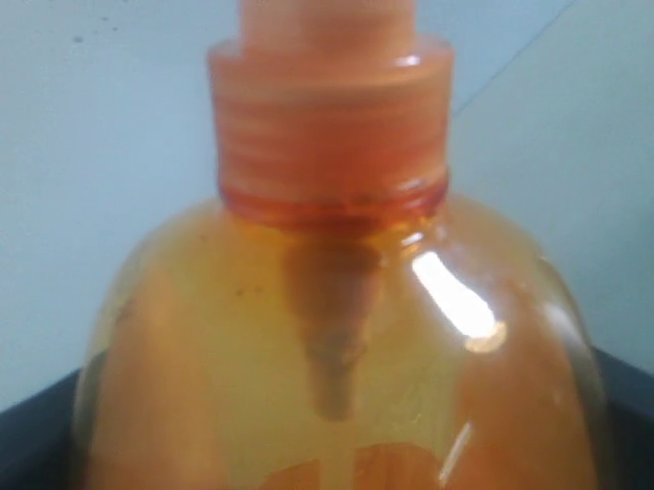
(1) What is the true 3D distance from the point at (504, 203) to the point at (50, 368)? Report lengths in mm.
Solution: roughly 416 mm
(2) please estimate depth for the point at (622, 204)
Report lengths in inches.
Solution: About 15.8 in.
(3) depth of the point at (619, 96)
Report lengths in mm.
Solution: Maybe 467 mm.
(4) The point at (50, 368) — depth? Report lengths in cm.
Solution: Roughly 42.7 cm.
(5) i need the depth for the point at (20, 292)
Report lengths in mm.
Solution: I'd say 386 mm.
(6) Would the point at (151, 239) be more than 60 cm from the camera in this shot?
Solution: no
